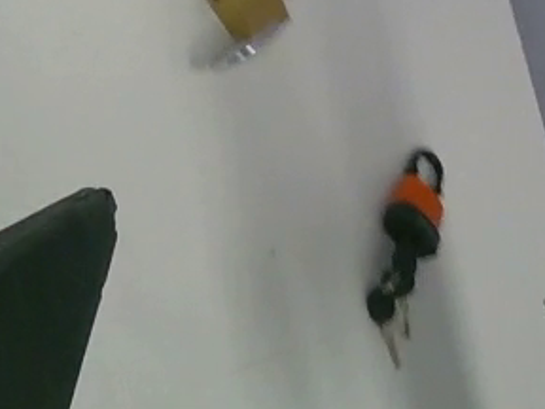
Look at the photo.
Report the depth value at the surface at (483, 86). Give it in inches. 24.7
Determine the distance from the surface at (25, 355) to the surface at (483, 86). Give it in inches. 22.4
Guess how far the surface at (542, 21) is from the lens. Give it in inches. 28.5
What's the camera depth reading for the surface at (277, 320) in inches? 17.1
